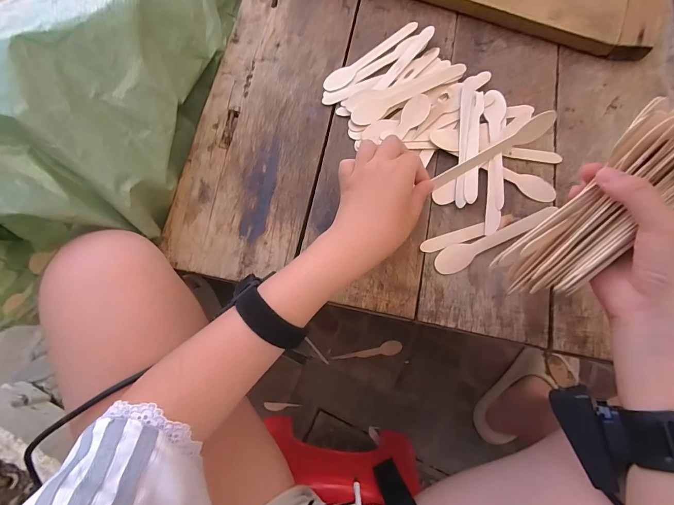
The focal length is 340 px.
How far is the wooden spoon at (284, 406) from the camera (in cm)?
69.0
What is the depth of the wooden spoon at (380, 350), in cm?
72.3
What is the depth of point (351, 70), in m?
0.445
